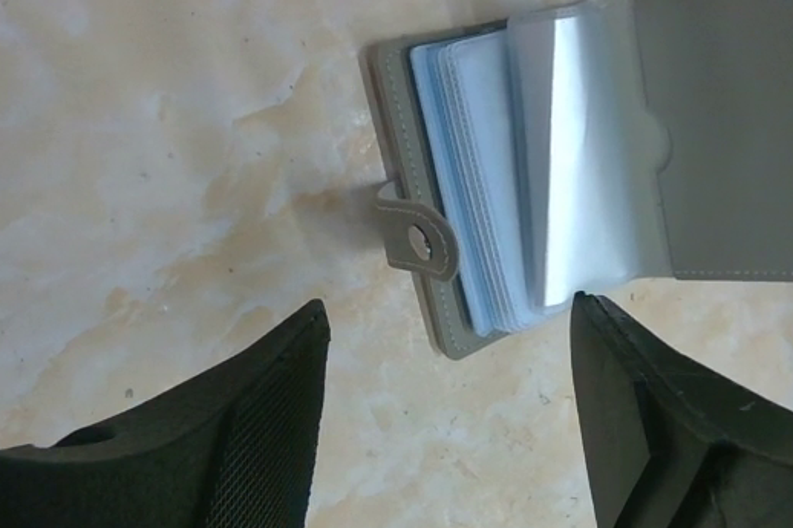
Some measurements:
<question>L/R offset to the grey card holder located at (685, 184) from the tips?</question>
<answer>right by 0.079 m</answer>
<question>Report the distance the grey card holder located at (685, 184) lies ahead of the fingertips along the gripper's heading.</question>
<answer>0.080 m</answer>
